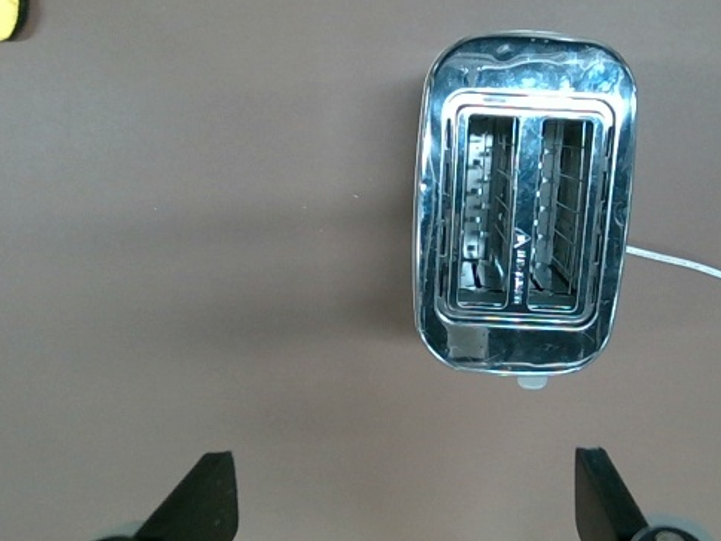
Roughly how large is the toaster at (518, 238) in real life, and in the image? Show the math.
Actual size: about 24.5 cm
Endpoints: (508, 374), (535, 35)
Size in the image = sqrt((535 - 508)^2 + (374 - 35)^2) = 340 px
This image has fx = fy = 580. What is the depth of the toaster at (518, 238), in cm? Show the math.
Depth = focal length * actual size / size in the image = 580 * 24.5 / 340 = 41.8 cm
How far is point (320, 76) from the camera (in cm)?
56.5
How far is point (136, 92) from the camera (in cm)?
56.9
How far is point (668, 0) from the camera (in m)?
0.55
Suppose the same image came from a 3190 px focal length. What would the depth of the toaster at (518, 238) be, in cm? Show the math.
Depth = focal length * actual size / size in the image = 3190 * 24.5 / 340 = 229.9 cm
